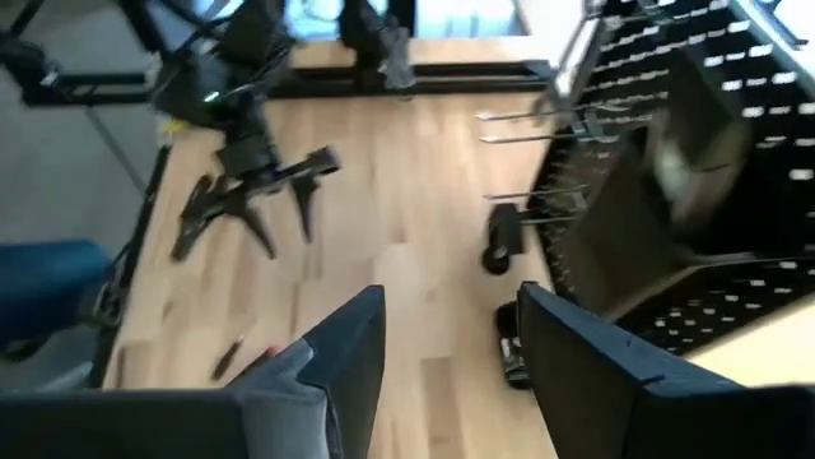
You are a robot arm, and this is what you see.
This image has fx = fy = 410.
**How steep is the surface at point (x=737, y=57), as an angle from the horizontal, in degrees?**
89

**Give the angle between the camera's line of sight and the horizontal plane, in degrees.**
59

